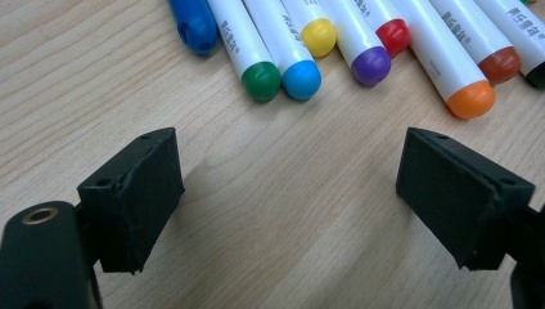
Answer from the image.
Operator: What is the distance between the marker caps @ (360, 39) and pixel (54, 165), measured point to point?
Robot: 12.8 centimetres
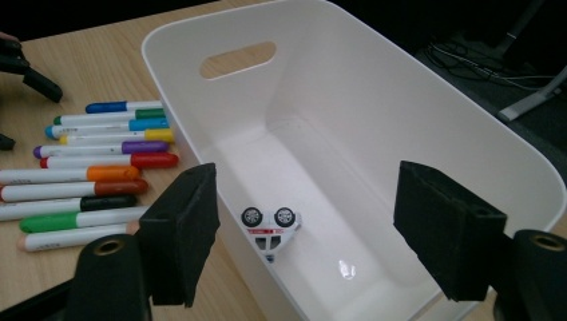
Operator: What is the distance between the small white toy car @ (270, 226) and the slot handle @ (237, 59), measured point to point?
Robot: 28.5 centimetres
